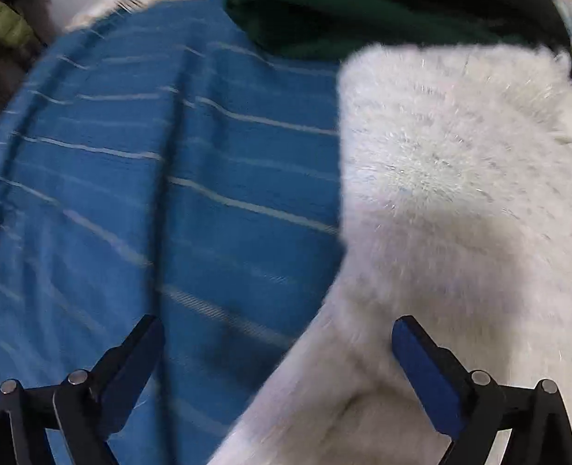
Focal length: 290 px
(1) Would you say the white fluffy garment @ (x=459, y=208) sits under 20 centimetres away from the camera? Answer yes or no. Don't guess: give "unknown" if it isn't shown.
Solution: yes
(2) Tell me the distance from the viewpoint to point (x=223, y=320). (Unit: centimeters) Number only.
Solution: 15.9
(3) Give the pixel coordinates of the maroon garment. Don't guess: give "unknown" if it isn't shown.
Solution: unknown
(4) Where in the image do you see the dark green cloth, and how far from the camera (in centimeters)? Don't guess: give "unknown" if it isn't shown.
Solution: (x=320, y=17), 18.6 centimetres
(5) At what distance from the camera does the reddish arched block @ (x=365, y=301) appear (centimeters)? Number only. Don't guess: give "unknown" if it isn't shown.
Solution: unknown
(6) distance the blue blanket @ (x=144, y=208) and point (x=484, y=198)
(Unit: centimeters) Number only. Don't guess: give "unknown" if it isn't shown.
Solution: 21.0
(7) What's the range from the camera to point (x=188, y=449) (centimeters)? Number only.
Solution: 13.6
